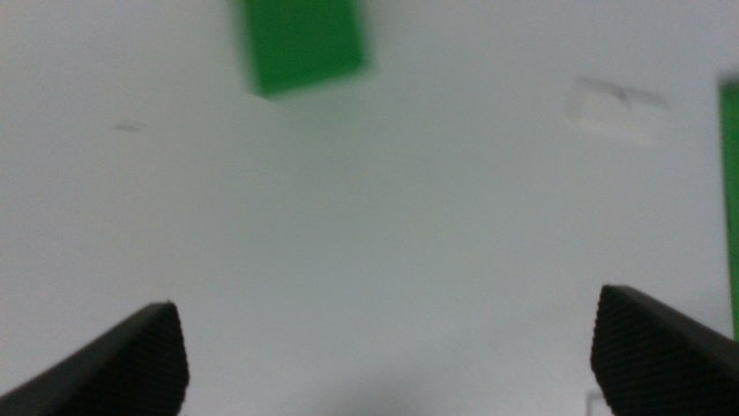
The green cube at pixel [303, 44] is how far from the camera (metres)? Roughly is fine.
About 0.22 m.

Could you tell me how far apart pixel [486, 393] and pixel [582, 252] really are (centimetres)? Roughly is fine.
About 10 cm.

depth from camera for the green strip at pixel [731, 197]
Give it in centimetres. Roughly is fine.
About 29 cm.

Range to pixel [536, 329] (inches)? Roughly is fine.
About 11 in.

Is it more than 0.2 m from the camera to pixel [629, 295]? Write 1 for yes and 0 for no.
0

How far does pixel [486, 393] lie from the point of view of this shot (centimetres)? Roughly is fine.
About 30 cm.

